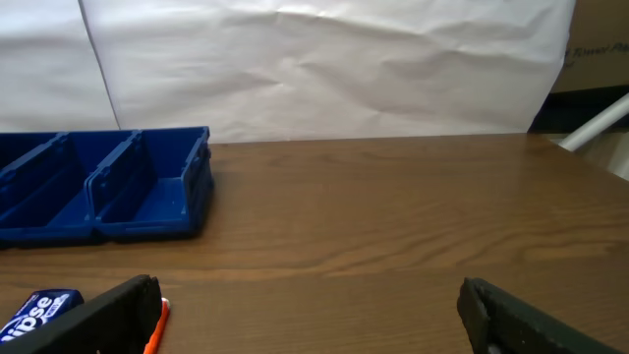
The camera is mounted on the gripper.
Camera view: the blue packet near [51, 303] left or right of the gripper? left
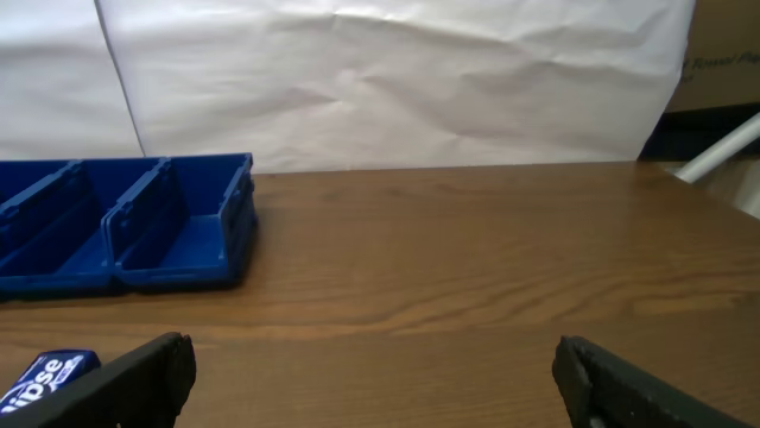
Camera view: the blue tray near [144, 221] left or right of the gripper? left
